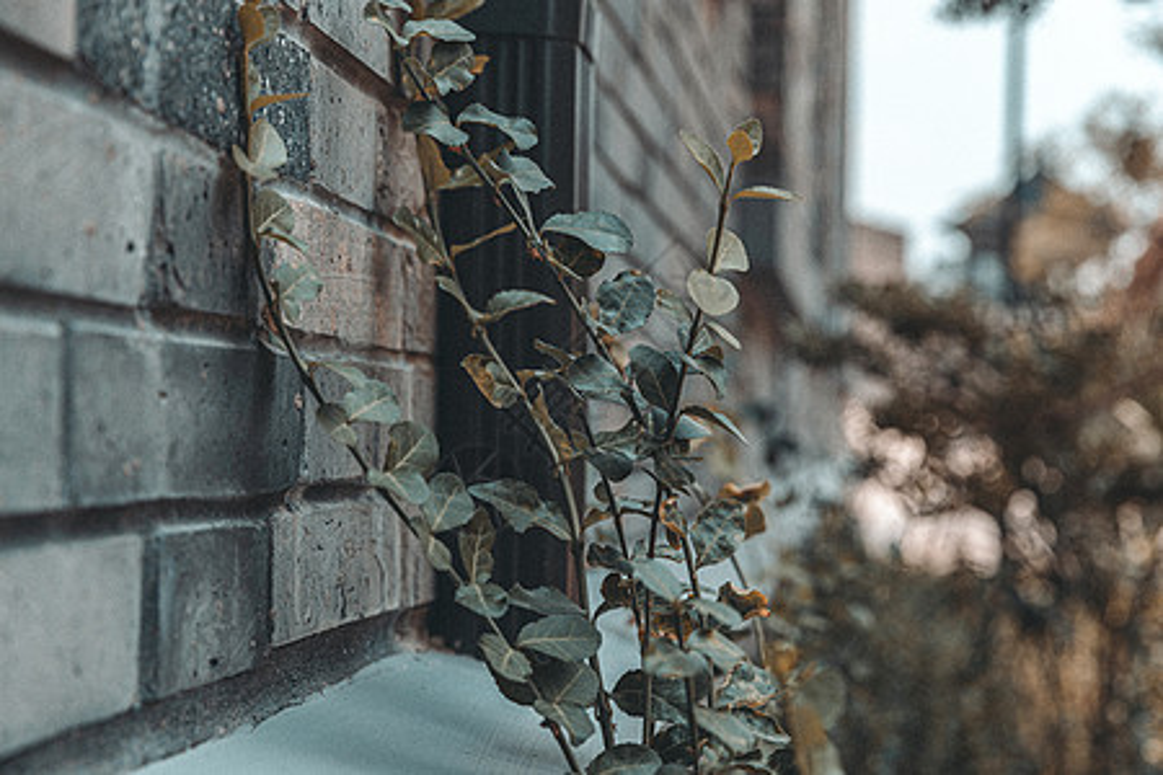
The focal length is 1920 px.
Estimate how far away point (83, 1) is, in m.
0.816
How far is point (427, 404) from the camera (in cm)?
123.6
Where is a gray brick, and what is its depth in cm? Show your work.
Pixel: (179, 417)
Endpoints: (71, 409), (301, 430)
Span in the image = sqrt((301 - 71)^2 + (430 - 409)^2) = 231 px
Actual span ≈ 10.7 cm
Distance from the camera = focal length * actual span / span in the image = 1920 * 10.7 / 231 = 88.9 cm
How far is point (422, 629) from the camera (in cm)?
123.5
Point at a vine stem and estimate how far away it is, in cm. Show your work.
Pixel: (319, 396)
Endpoints: (241, 65), (577, 773)
Span in the image = sqrt((577 - 241)^2 + (773 - 65)^2) = 784 px
Actual span ≈ 38.6 cm
Distance from the camera = focal length * actual span / span in the image = 1920 * 38.6 / 784 = 94.5 cm
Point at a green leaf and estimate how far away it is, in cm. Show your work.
Pixel: (523, 507)
Endpoints: (476, 484), (569, 530)
Span in the image = sqrt((569 - 476)^2 + (530 - 484)^2) = 104 px
Actual span ≈ 5.5 cm
Distance from the camera = focal length * actual span / span in the image = 1920 * 5.5 / 104 = 101.5 cm
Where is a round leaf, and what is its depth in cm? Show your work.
Pixel: (593, 231)
Endpoints: (549, 220), (631, 238)
Span in the image = sqrt((631 - 549)^2 + (238 - 220)^2) = 84 px
Actual span ≈ 4.5 cm
Distance from the camera = focal length * actual span / span in the image = 1920 * 4.5 / 84 = 102.9 cm
